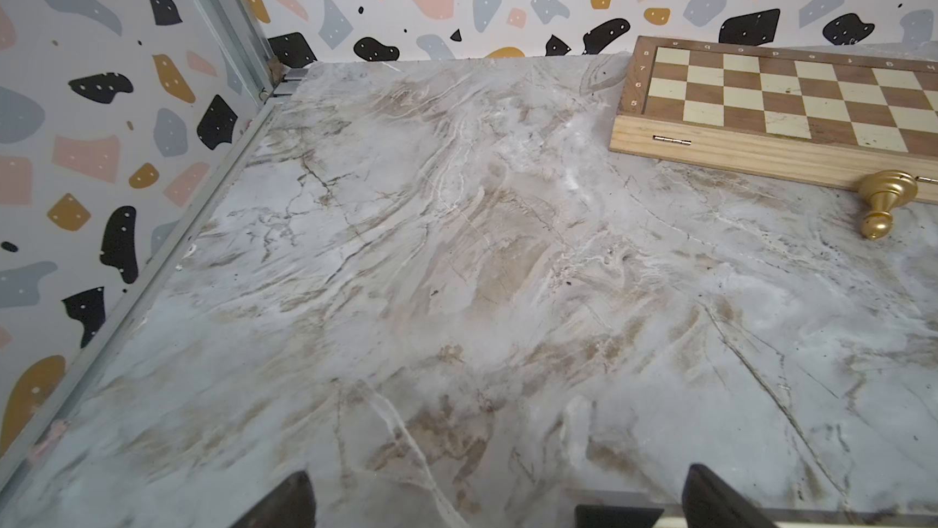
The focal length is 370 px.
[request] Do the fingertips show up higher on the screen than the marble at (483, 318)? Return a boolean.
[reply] False.
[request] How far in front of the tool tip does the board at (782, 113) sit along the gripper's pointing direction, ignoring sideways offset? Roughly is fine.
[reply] Around 20 cm.
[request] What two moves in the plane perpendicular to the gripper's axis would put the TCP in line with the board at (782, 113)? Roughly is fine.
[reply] 19 cm to the right / 7 cm up.
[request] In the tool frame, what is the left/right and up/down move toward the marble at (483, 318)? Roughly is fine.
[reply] 1 cm to the left / 2 cm down.
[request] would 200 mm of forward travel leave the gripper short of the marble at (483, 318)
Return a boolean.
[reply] False
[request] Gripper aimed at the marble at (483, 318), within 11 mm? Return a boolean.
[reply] False
